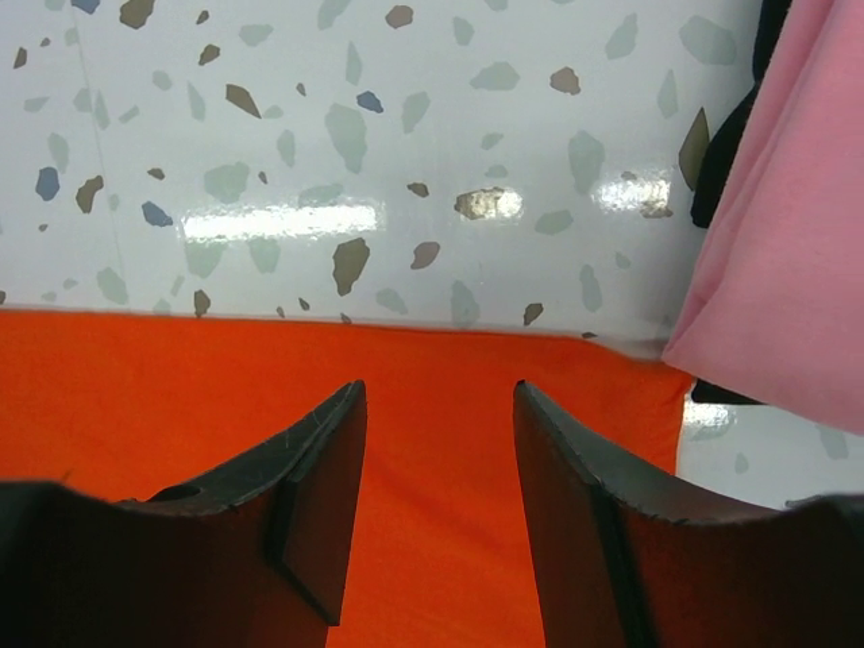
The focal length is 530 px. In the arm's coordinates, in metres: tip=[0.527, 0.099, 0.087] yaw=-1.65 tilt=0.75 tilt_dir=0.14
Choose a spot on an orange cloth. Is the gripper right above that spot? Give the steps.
Orange cloth: at (122, 405)
Spot straight below the gripper: (473, 351)
Offset right in the image ≈ -0.172 m
Offset up in the image ≈ -0.033 m
Image right, in the arm's axes = (cos(yaw), sin(yaw)) = (cos(-1.65), sin(-1.65)) = (-0.079, -0.997)
Image up, in the arm's axes = (-sin(yaw), cos(yaw)) = (0.997, -0.079)
Move = offset right × image right + offset up × image up = -0.172 × (-0.079, -0.997) + (-0.033) × (0.997, -0.079) = (-0.019, 0.174) m
New position = tip + move = (0.527, 0.099) + (-0.019, 0.174) = (0.508, 0.273) m
Distance to move = √((-0.019)² + 0.174²) = 0.175 m
Lined up (within 0.02 m)? 0.175 ≥ 0.02, so no
